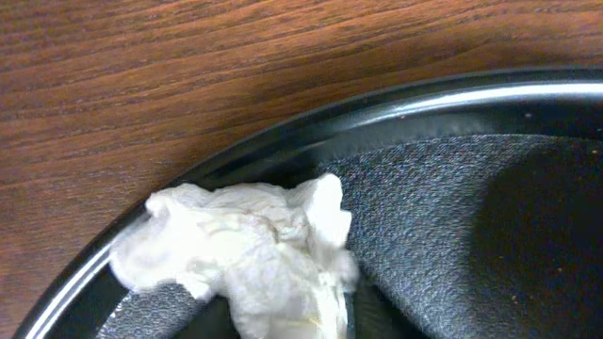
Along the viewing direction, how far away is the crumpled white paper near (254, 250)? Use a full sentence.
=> From the lens, the crumpled white paper near (254, 250) is about 0.079 m away.
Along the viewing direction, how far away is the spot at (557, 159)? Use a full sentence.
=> From the lens, the spot at (557, 159) is about 0.093 m away.
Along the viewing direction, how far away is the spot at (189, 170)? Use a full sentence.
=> From the lens, the spot at (189, 170) is about 0.088 m away.
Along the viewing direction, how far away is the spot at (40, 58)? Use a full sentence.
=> From the lens, the spot at (40, 58) is about 0.105 m away.
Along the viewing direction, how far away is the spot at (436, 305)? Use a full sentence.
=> From the lens, the spot at (436, 305) is about 0.102 m away.
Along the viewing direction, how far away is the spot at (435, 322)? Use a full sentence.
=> From the lens, the spot at (435, 322) is about 0.103 m away.
